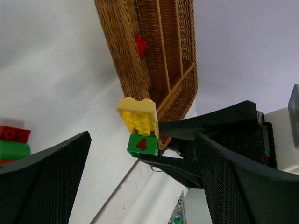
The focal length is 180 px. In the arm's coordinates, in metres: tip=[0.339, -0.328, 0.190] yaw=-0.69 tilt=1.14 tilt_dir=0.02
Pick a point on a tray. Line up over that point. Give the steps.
Tray: at (116, 42)
Spot straight below the gripper: (31, 108)
Error right in the image ≈ 0.144 m
Error up in the image ≈ 0.097 m
Image right, in the arm's axes = (cos(yaw), sin(yaw)) = (cos(-0.69), sin(-0.69)) = (0.771, -0.637)
Image up, in the arm's axes = (-sin(yaw), cos(yaw)) = (0.637, 0.771)
Move = error right * image right + error up * image up = 0.144 * (0.771, -0.637) + 0.097 * (0.637, 0.771) = (0.173, -0.017) m
Goal = tip + move = (0.339, -0.328) + (0.173, -0.017) = (0.512, -0.345) m
Length of the move = sqrt(0.173^2 + (-0.017)^2) = 0.174 m
Lined up already (within 0.02 m)? 0.174 >= 0.02, so no
